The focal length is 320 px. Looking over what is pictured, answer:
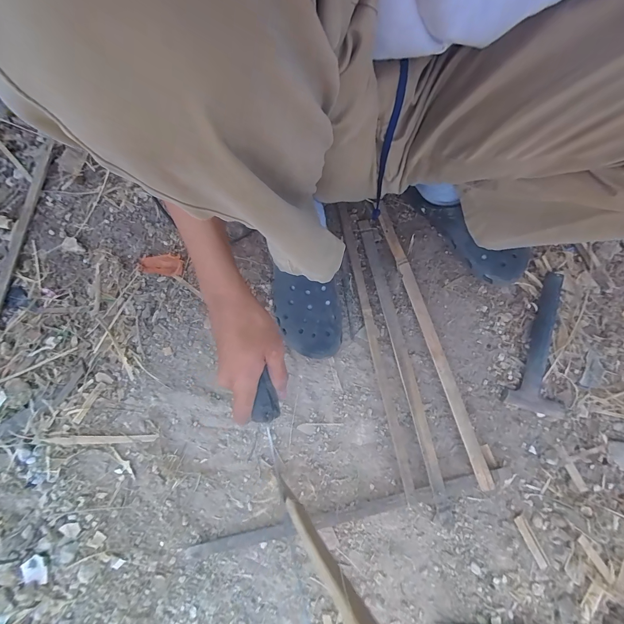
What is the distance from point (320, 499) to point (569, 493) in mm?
391

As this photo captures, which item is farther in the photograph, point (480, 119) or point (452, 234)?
point (452, 234)

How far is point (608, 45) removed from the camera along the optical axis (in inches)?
8.67

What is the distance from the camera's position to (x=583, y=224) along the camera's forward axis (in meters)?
0.345

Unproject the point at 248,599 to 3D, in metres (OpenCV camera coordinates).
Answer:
(-0.094, 0.425, 0.474)

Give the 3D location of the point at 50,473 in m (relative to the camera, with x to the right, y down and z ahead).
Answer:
(-0.404, 0.249, 0.497)

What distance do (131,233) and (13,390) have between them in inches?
12.71

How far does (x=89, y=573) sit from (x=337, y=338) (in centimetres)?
50.6

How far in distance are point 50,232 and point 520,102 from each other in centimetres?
74.1

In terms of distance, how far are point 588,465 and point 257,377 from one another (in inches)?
21.37

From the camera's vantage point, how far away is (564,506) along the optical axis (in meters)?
0.498

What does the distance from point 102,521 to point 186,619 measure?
0.189m

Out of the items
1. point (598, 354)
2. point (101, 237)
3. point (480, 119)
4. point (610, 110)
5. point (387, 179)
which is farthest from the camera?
point (101, 237)

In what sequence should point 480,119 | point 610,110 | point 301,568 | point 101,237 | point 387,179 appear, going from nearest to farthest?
point 610,110
point 480,119
point 387,179
point 301,568
point 101,237

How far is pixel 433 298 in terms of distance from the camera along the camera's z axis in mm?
574

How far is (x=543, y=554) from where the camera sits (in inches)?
19.28

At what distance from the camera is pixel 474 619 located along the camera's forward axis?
0.472 m

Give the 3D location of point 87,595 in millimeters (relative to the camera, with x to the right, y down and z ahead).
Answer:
(-331, 417, 474)

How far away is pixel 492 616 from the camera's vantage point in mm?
472

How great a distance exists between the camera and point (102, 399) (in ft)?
1.692

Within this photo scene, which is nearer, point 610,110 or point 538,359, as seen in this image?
point 610,110

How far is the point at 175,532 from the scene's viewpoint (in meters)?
0.492
